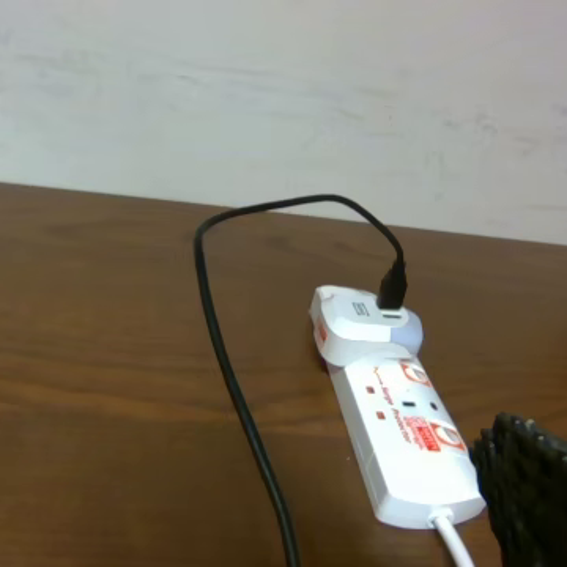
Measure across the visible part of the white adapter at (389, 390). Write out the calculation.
Physical size ≈ 17.0 cm
Endpoints: (355, 290), (438, 530)
Size in the image = √((438 - 355)² + (530 - 290)²) = 254 px
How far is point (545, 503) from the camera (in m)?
0.076
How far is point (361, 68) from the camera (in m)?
0.540
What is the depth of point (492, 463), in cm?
9.0
